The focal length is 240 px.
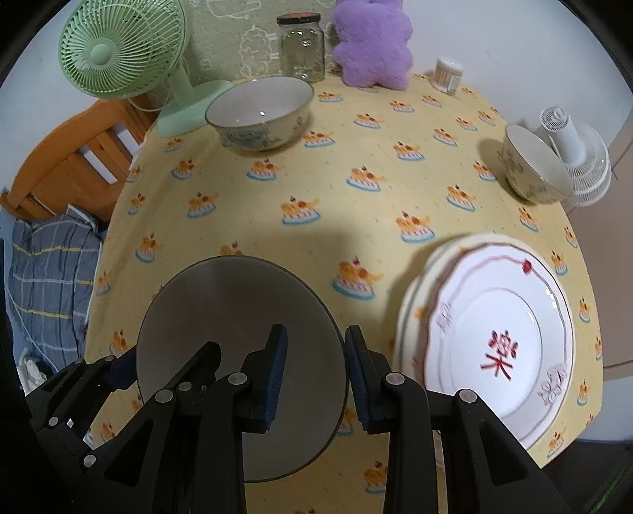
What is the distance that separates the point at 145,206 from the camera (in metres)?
0.256

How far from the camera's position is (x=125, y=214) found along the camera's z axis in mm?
255

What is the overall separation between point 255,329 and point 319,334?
4.8 cm

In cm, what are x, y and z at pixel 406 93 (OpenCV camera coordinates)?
(16.2, -31.6, 32.6)

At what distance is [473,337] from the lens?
0.520ft

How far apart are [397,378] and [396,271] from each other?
0.478 feet

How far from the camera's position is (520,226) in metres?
0.221

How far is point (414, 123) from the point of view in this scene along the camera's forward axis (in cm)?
28.9

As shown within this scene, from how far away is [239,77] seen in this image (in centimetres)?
37.5

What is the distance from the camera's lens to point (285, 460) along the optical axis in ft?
0.299

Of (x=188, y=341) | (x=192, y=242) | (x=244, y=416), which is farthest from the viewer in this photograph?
(x=192, y=242)

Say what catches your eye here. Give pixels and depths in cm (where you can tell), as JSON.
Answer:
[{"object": "green fan", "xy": [127, 51]}, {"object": "small patterned bowl", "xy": [530, 166]}, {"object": "large patterned bowl", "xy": [259, 113], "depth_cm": 26.3}, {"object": "glass jar", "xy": [303, 48]}, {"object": "toothpick holder", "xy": [447, 75]}, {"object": "purple plush", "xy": [372, 44]}]

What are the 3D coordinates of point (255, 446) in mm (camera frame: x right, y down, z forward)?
(-32, 95, 105)

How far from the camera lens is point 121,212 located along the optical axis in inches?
10.13

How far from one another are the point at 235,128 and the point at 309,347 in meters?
0.206

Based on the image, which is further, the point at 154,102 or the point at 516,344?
the point at 154,102

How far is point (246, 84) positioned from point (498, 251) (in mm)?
341

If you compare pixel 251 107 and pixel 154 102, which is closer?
pixel 251 107
